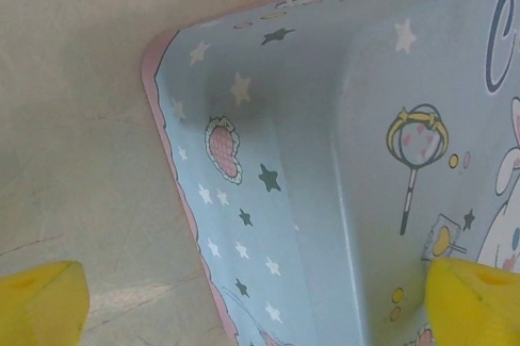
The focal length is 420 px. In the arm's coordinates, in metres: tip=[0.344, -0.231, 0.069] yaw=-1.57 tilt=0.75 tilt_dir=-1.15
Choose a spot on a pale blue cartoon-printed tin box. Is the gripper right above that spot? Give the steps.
Pale blue cartoon-printed tin box: at (364, 127)
Going straight down, the gripper lands at: (254, 281)
Offset right in the picture ≈ 0.001 m
Offset up in the picture ≈ 0.038 m
Picture right, in the arm's axes = (cos(yaw), sin(yaw)) = (cos(-1.57), sin(-1.57)) = (0.001, -1.000)
Picture up, in the arm's axes = (-sin(yaw), cos(yaw)) = (1.000, 0.001)
Move = offset right × picture right + offset up × picture up = 0.001 × (0.001, -1.000) + 0.038 × (1.000, 0.001) = (0.038, -0.001) m
Target = tip + move = (0.344, -0.231) + (0.038, -0.001) = (0.382, -0.232) m
Distance to move = √(0.038² + (-0.001)²) = 0.038 m
Lined up (within 0.02 m)? 0.038 ≥ 0.02, so no
